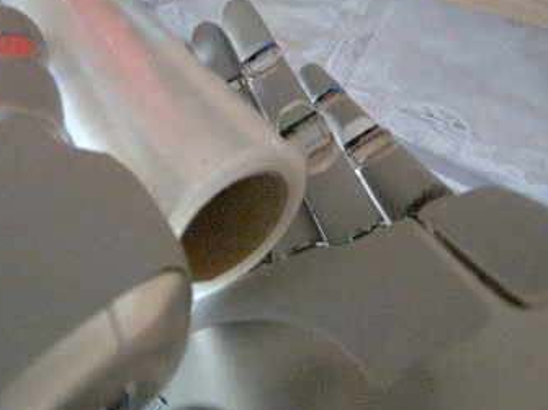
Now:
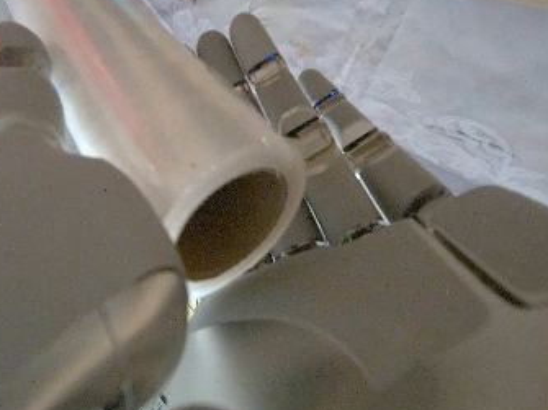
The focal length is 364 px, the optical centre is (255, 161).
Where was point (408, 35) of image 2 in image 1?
[385, 33]
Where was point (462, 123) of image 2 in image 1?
[431, 107]
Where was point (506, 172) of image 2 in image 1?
[467, 147]
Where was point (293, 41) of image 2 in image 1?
[281, 36]
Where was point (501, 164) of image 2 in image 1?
[463, 140]
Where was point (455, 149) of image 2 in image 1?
[426, 129]
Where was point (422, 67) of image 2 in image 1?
[398, 60]
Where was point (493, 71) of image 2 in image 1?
[456, 63]
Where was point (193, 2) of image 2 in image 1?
out of view
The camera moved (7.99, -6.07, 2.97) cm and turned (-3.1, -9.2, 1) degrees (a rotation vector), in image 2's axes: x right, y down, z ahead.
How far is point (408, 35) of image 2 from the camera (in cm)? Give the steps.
Same point in image 1: (385, 33)
Lens distortion: small, but non-square pixels can throw off triangulation
Estimated depth: about 47.0 cm
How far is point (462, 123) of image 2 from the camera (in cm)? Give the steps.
Same point in image 1: (431, 107)
Lens distortion: small
Without the rotation = (431, 107) rotated by (3.1, 9.2, -1) degrees = (511, 76)
Disparity in x = 511 - 462 = 49 px
Pixels from centre = 511 - 255 = 256 px
Depth = (focal length * move right - pixels from centre * move ahead) / disparity = (364 * 7.99 - 256 * 2.97) / 49 = (2908.36 - 760.32) / 49 = 2148.04 / 49 = 43.8 cm
